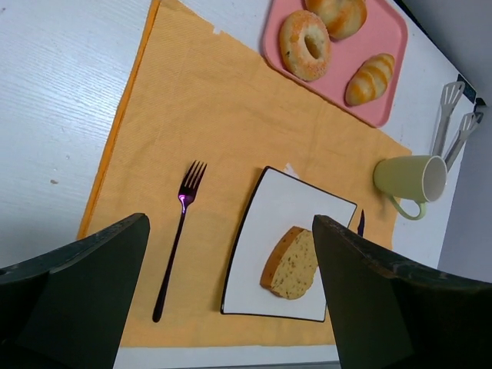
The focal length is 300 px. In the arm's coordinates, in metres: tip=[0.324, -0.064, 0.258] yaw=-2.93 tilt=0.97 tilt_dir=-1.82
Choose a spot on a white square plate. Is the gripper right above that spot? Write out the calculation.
White square plate: pixel (284, 203)
Where the gripper would land: (124, 192)
Gap right in the picture ≈ 0.228 m
Gap up in the picture ≈ -0.023 m
Picture right, in the arm's axes = (cos(yaw), sin(yaw)) = (cos(-2.93), sin(-2.93)) = (-0.978, -0.210)
Picture up, in the arm's axes = (-sin(yaw), cos(yaw)) = (0.210, -0.978)
Move = gap right × picture right + gap up × picture up = 0.228 × (-0.978, -0.210) + (-0.023) × (0.210, -0.978) = (-0.228, -0.025) m
Target = tip + move = (0.324, -0.064) + (-0.228, -0.025) = (0.096, -0.089) m
Distance to move = √((-0.228)² + (-0.025)²) = 0.229 m
Lined up (within 0.02 m)? 0.229 ≥ 0.02, so no
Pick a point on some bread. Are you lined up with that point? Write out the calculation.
Bread: pixel (289, 270)
Where the gripper would land: (124, 192)
Gap right in the picture ≈ 0.230 m
Gap up in the picture ≈ -0.125 m
Picture right, in the arm's axes = (cos(yaw), sin(yaw)) = (cos(-2.93), sin(-2.93)) = (-0.978, -0.210)
Picture up, in the arm's axes = (-sin(yaw), cos(yaw)) = (0.210, -0.978)
Move = gap right × picture right + gap up × picture up = 0.230 × (-0.978, -0.210) + (-0.125) × (0.210, -0.978) = (-0.251, 0.074) m
Target = tip + move = (0.324, -0.064) + (-0.251, 0.074) = (0.073, 0.010) m
Distance to move = √((-0.251)² + 0.074²) = 0.262 m
Lined up (within 0.02 m)? 0.262 ≥ 0.02, so no
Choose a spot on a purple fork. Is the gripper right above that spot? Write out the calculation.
Purple fork: pixel (190, 184)
Where the gripper would land: (124, 192)
Gap right in the picture ≈ 0.082 m
Gap up in the picture ≈ 0.008 m
Picture right, in the arm's axes = (cos(yaw), sin(yaw)) = (cos(-2.93), sin(-2.93)) = (-0.978, -0.210)
Picture up, in the arm's axes = (-sin(yaw), cos(yaw)) = (0.210, -0.978)
Move = gap right × picture right + gap up × picture up = 0.082 × (-0.978, -0.210) + 0.008 × (0.210, -0.978) = (-0.079, -0.025) m
Target = tip + move = (0.324, -0.064) + (-0.079, -0.025) = (0.245, -0.089) m
Distance to move = √((-0.079)² + (-0.025)²) = 0.083 m
Lined up (within 0.02 m)? 0.083 ≥ 0.02, so no
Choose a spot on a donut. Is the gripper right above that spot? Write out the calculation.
Donut: pixel (303, 36)
Where the gripper would land: (124, 192)
Gap right in the picture ≈ 0.236 m
Gap up in the picture ≈ 0.216 m
Picture right, in the arm's axes = (cos(yaw), sin(yaw)) = (cos(-2.93), sin(-2.93)) = (-0.978, -0.210)
Picture up, in the arm's axes = (-sin(yaw), cos(yaw)) = (0.210, -0.978)
Move = gap right × picture right + gap up × picture up = 0.236 × (-0.978, -0.210) + 0.216 × (0.210, -0.978) = (-0.185, -0.261) m
Target = tip + move = (0.324, -0.064) + (-0.185, -0.261) = (0.139, -0.325) m
Distance to move = √((-0.185)² + (-0.261)²) = 0.320 m
Lined up (within 0.02 m)? 0.320 ≥ 0.02, so no
